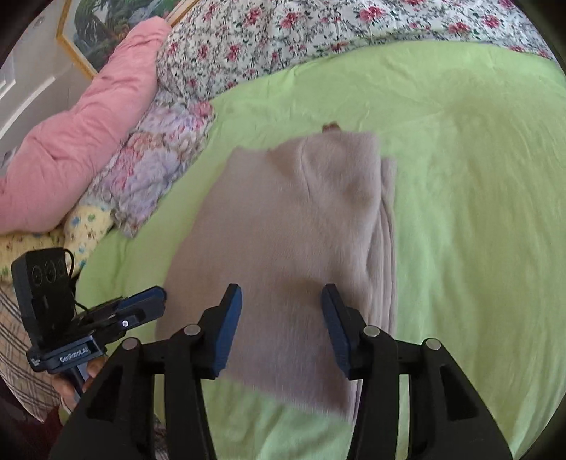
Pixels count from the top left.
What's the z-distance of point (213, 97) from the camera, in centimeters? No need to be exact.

about 52 cm

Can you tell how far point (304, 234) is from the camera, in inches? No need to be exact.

about 6 in

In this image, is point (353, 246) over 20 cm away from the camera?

no

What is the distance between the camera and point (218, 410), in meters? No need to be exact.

about 0.15 m

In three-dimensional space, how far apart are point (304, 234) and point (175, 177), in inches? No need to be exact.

about 20 in

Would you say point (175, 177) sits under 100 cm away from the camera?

yes

